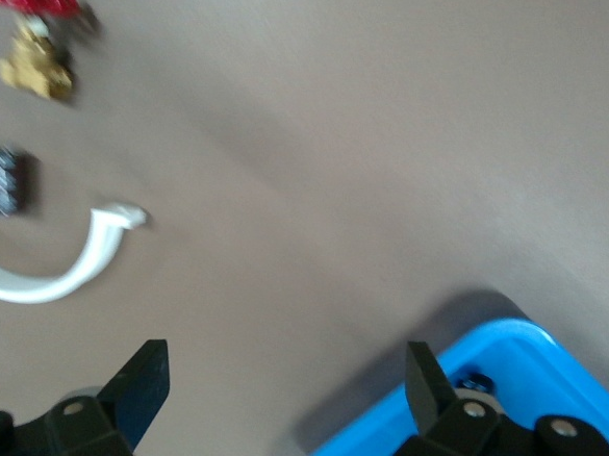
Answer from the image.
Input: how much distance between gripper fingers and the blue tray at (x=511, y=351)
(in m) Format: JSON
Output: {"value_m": 0.231}
